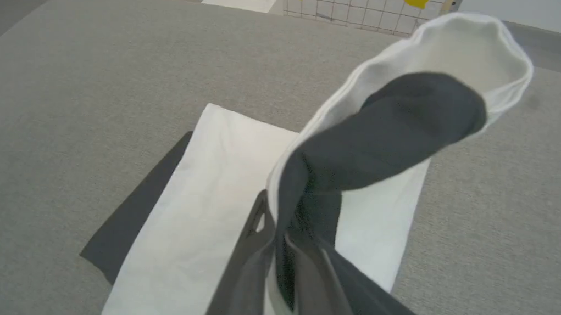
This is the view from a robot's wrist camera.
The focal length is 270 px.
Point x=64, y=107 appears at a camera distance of 29 centimetres.
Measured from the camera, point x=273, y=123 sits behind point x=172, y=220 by 5 centimetres.
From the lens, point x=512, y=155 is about 25 centimetres away.
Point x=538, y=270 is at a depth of 19 centimetres.
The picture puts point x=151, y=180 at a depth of 24 centimetres.
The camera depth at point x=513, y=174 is 24 centimetres.
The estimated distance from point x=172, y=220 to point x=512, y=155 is 31 centimetres.
